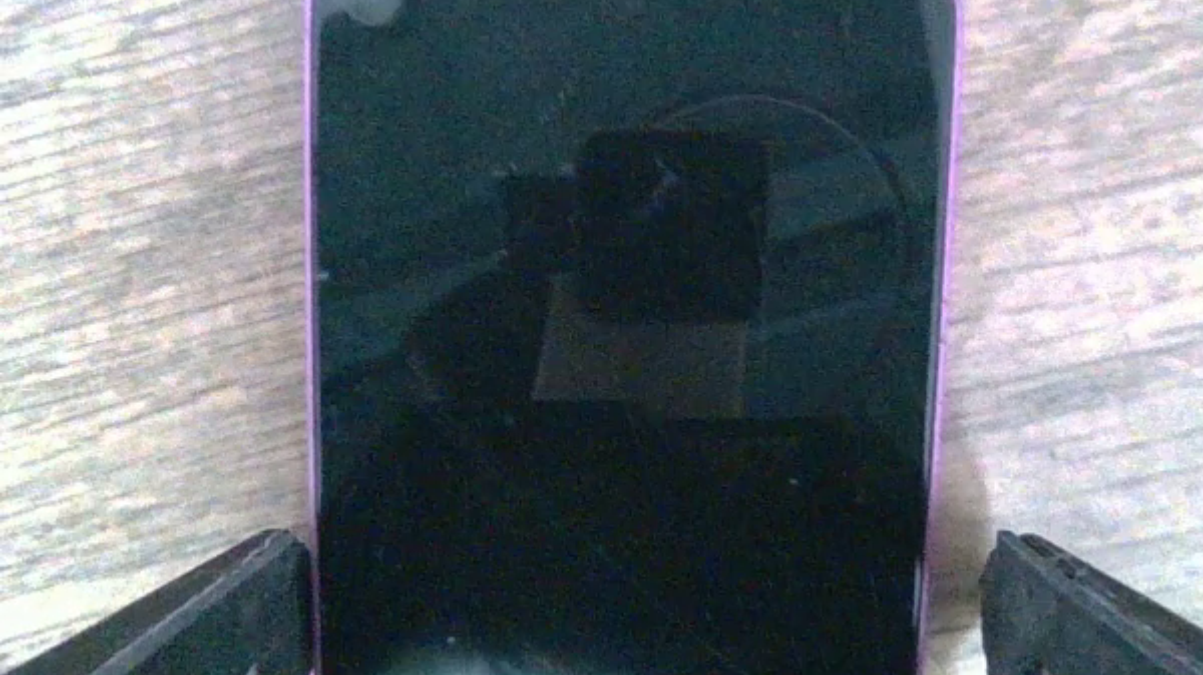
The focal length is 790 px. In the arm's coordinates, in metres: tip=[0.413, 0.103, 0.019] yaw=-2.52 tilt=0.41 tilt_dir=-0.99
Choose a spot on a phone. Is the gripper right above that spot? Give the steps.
Phone: at (630, 141)
Where the gripper would land: (650, 582)
Error right in the image ~ -0.003 m
Error up in the image ~ 0.053 m
Image right, in the arm's axes = (cos(yaw), sin(yaw)) = (cos(-2.52), sin(-2.52)) = (-0.813, -0.582)
Image up, in the arm's axes = (-sin(yaw), cos(yaw)) = (0.582, -0.813)
Move = error right * image right + error up * image up = -0.003 * (-0.813, -0.582) + 0.053 * (0.582, -0.813) = (0.033, -0.041) m
Target = tip + move = (0.413, 0.103) + (0.033, -0.041) = (0.446, 0.062) m
Length of the move = sqrt(0.033**2 + (-0.041)**2) = 0.053 m
Lined up (within 0.02 m)? 0.053 >= 0.02, so no
